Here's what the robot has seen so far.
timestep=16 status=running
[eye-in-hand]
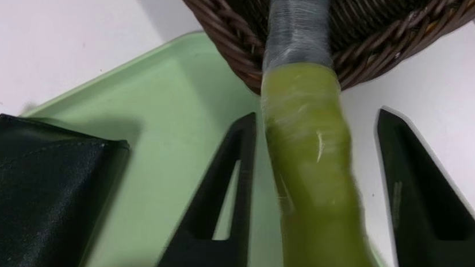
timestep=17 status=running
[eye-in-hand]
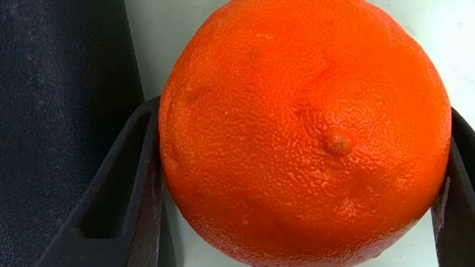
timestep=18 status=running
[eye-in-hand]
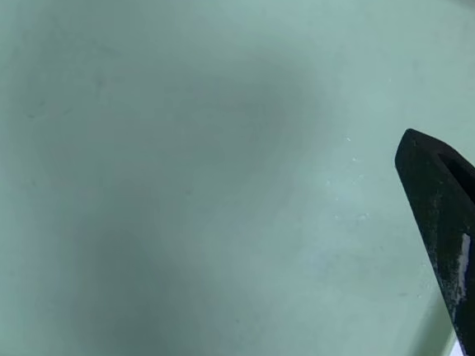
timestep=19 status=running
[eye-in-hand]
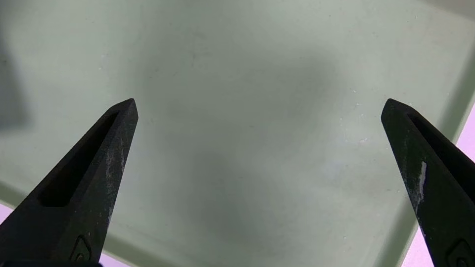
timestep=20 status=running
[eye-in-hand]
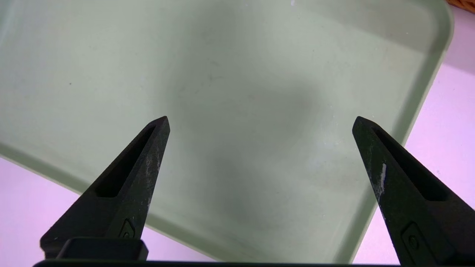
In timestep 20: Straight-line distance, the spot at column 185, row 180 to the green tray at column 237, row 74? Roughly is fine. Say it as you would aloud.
ten centimetres
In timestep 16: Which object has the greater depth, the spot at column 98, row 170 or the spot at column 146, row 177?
the spot at column 146, row 177
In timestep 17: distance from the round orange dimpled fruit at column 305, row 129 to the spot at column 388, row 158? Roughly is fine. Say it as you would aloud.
two centimetres
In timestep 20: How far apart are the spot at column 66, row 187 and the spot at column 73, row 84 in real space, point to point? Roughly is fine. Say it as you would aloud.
ten centimetres
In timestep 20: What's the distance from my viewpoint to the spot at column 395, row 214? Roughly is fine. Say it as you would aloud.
eight centimetres
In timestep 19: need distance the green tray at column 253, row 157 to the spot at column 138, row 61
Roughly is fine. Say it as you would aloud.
ten centimetres
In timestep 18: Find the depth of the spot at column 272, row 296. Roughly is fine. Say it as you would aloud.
twenty-two centimetres
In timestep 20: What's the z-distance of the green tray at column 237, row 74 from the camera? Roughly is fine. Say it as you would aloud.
twenty-one centimetres
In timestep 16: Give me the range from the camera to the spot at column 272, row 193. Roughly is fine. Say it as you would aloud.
twenty-three centimetres
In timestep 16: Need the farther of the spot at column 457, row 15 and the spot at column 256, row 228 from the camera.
the spot at column 256, row 228
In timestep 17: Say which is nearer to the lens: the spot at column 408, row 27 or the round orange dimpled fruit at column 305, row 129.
the round orange dimpled fruit at column 305, row 129
